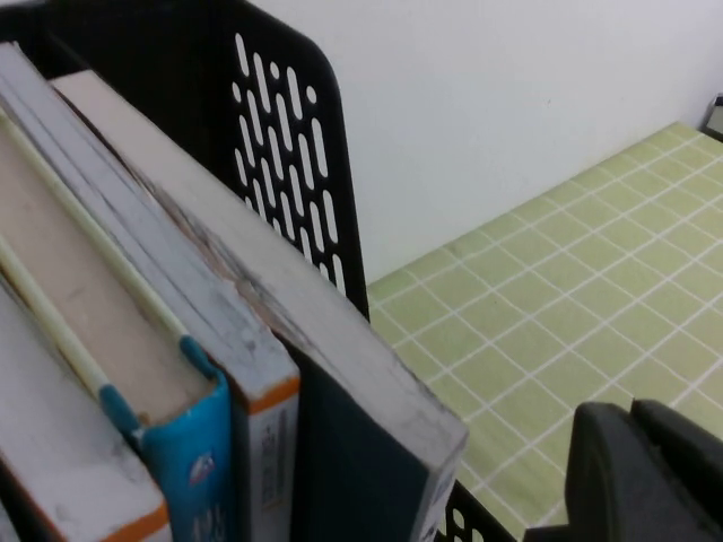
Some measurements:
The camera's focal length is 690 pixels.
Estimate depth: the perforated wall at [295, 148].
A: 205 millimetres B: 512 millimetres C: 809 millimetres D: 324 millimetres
D: 324 millimetres

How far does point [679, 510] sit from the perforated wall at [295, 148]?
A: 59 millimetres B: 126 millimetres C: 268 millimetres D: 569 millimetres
C: 268 millimetres

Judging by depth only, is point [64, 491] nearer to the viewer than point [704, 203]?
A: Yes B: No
A: Yes

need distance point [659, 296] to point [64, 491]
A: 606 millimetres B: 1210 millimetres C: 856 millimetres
A: 606 millimetres

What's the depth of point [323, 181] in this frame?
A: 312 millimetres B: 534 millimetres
A: 312 millimetres

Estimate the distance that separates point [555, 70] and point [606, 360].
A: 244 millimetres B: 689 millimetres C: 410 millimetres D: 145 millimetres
A: 244 millimetres

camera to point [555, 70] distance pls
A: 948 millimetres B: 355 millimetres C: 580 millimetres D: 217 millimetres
C: 580 millimetres

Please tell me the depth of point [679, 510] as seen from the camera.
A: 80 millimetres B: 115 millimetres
A: 80 millimetres

